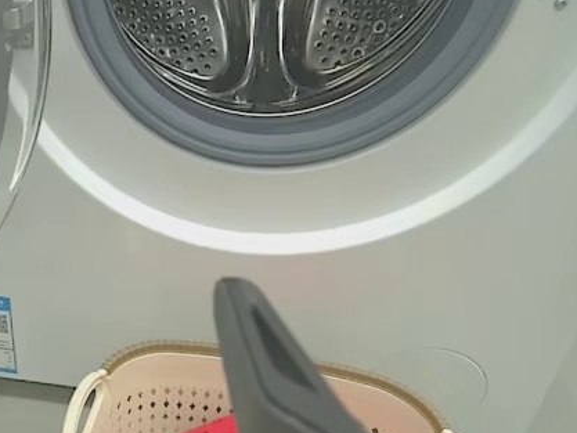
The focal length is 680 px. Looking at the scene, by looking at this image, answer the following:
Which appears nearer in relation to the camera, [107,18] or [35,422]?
[107,18]

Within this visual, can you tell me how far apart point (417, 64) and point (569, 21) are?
0.322ft

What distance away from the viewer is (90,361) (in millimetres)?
649

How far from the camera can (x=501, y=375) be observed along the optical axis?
0.674m

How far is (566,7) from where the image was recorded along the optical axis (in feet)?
1.725

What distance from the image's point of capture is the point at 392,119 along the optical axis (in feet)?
1.826

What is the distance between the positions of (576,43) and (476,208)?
0.134 meters

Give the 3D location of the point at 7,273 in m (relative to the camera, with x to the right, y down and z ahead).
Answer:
(-0.252, 0.059, 0.589)

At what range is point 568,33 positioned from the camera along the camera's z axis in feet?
1.754

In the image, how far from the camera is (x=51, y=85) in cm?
51.9

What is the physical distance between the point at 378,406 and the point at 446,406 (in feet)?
0.391

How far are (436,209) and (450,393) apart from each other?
193 millimetres

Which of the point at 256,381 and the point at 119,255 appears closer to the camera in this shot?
the point at 256,381

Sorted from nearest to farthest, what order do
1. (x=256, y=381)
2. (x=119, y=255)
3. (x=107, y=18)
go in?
1. (x=256, y=381)
2. (x=107, y=18)
3. (x=119, y=255)

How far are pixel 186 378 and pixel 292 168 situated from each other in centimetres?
20.2

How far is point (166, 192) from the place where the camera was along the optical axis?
1.894ft

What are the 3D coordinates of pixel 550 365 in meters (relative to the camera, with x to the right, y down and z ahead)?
(0.213, 0.129, 0.672)

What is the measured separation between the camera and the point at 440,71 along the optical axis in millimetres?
541

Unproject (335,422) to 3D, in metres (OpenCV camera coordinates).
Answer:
(0.004, 0.022, 0.078)

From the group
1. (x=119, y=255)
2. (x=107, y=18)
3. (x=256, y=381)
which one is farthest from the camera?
(x=119, y=255)

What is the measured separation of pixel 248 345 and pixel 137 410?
1.770ft

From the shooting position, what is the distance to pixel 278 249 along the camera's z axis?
591 mm
